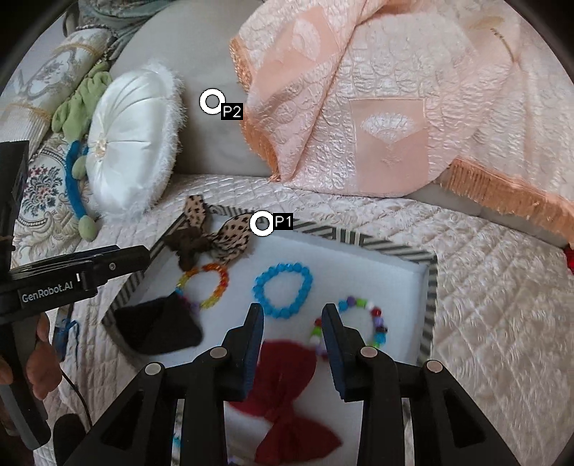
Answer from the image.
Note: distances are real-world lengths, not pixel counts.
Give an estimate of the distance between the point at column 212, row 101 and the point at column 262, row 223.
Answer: About 29.5 centimeters
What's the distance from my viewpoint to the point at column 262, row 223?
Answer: About 27.2 centimeters
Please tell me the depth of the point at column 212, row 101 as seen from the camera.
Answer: About 33.7 centimeters
